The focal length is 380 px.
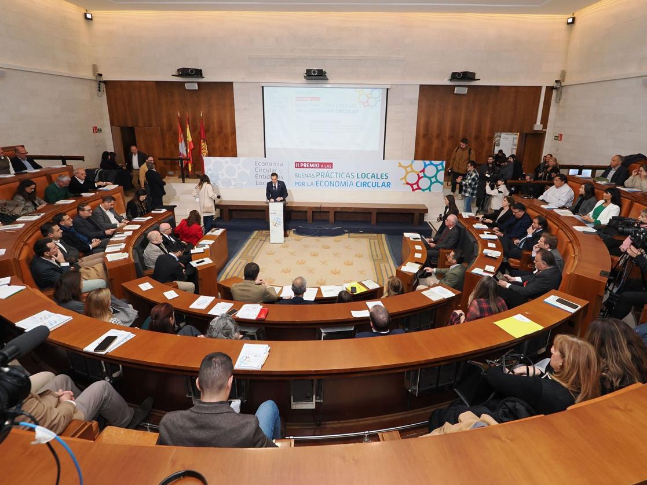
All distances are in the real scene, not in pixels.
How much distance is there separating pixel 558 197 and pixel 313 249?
5034 mm

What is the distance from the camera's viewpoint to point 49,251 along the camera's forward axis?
4754 mm

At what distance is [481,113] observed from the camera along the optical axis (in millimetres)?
11338

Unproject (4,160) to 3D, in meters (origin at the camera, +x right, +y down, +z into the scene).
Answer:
(-6.30, -1.62, 7.44)

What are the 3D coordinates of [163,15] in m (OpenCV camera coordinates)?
(-4.54, -6.45, 10.73)

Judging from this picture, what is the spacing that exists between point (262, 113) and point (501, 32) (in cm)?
712

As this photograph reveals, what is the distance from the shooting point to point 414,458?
164cm

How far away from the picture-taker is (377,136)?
37.4 ft

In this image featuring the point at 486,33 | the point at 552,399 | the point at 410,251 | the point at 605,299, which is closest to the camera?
the point at 552,399

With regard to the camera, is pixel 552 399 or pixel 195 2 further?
pixel 195 2

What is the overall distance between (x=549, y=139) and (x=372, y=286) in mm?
9674

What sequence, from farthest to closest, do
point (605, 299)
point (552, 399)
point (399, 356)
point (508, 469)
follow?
point (605, 299) > point (399, 356) > point (552, 399) > point (508, 469)

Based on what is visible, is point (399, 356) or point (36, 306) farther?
point (36, 306)

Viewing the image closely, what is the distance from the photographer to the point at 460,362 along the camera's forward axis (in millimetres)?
3111

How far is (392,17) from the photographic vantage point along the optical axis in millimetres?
10576

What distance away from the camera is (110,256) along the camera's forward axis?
212 inches

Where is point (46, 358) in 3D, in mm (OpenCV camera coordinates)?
(-2574, 1080, 3501)

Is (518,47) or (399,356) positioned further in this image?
(518,47)

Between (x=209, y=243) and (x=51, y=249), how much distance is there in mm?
2293

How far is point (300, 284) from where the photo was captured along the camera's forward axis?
4.36m

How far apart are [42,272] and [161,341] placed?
2.80m

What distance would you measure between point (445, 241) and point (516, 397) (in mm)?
4494

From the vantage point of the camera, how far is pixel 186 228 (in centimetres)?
694
